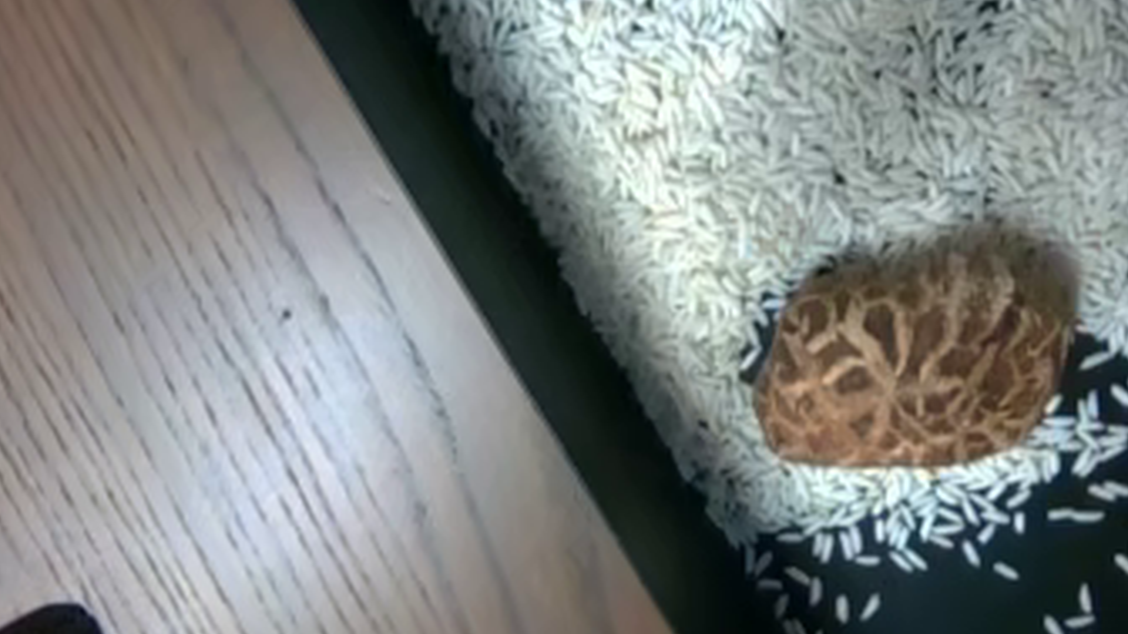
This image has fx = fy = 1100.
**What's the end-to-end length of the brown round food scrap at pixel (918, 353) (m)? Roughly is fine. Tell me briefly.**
0.07 m or so.

